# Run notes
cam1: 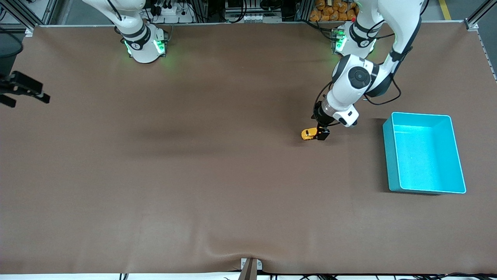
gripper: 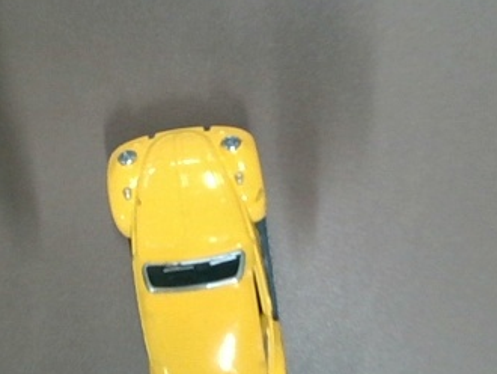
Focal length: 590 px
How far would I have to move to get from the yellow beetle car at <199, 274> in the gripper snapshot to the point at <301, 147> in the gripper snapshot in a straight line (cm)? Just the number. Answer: 5.7
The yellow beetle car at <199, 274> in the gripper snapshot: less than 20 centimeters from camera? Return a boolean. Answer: True
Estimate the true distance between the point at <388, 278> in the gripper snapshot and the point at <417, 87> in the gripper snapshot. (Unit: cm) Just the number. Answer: 6.9
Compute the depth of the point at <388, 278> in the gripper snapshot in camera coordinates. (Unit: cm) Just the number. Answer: 21.2
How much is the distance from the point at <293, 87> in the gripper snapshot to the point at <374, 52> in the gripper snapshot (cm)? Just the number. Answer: 2.8
